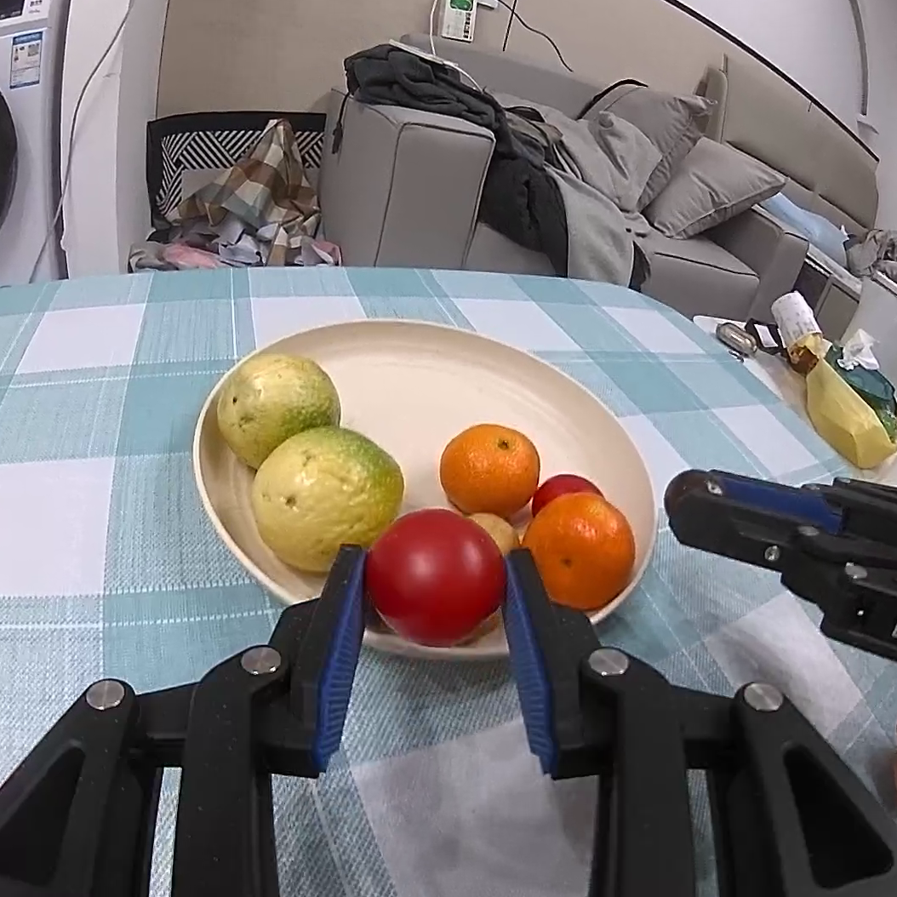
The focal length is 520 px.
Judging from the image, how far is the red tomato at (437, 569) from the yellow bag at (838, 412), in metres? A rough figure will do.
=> 0.64 metres
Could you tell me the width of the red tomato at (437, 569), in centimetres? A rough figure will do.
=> 3 centimetres
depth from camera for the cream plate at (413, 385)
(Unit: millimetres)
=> 276 millimetres
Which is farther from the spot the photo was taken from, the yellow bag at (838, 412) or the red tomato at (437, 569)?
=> the yellow bag
